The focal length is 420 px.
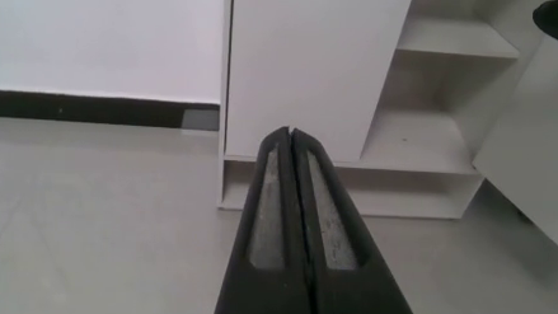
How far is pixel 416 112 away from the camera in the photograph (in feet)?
3.23

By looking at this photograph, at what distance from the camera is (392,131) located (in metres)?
0.93

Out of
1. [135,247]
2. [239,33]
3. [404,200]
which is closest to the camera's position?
[239,33]

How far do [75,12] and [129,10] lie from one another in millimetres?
116

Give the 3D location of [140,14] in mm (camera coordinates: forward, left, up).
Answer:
(894, 305, 312)

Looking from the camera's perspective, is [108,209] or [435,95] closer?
[108,209]

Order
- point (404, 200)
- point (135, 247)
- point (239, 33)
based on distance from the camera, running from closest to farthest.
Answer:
1. point (239, 33)
2. point (135, 247)
3. point (404, 200)

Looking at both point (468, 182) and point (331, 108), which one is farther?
point (468, 182)

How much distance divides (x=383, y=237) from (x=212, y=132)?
481 mm

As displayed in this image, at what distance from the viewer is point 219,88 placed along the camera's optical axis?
3.329ft

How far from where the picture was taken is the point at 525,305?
0.83 metres

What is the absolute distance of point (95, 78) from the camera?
0.97 meters

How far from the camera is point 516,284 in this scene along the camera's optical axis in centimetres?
86.3

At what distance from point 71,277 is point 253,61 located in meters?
0.50

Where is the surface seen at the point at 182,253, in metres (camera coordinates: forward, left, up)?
(0.794, 0.189, -0.188)

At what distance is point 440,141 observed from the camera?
921 millimetres

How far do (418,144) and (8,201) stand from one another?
2.856ft

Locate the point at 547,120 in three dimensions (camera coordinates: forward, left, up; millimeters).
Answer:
(710, -445, 61)

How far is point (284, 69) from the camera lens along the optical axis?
0.69m

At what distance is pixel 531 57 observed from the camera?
0.73 meters

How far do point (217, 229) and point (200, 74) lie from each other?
0.38 meters

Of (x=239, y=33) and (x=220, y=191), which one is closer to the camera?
(x=239, y=33)

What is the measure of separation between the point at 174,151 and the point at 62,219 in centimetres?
29.1
